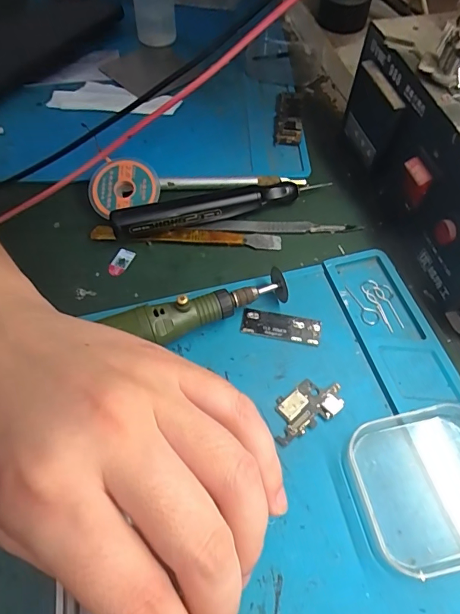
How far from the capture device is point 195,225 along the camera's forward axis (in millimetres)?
278

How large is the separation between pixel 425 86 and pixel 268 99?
6.12 inches

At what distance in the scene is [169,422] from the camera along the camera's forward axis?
138mm

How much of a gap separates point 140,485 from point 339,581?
113mm

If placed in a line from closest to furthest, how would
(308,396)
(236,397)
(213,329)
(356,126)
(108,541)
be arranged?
(108,541), (236,397), (308,396), (213,329), (356,126)

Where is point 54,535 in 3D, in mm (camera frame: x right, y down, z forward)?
(-46, 59, 112)

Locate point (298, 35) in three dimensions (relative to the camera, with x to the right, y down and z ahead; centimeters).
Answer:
(6.2, -24.6, 38.9)

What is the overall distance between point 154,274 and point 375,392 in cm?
14.5

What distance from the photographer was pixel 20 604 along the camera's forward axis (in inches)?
6.89

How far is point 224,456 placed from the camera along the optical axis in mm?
135

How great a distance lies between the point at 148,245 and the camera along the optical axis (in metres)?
0.278

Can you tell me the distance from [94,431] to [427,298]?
213mm

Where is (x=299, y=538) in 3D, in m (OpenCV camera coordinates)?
(0.031, 0.101, 0.189)

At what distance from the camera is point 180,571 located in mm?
124

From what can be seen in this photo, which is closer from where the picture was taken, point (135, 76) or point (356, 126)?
point (356, 126)

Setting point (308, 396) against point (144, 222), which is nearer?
point (308, 396)

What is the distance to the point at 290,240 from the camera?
28.0cm

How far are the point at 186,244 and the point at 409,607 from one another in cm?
21.7

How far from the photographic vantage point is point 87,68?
38.0 centimetres

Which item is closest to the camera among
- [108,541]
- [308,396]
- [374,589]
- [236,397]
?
[108,541]

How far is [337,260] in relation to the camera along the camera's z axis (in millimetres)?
265

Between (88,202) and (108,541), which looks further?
(88,202)

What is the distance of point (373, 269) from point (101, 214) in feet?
0.584
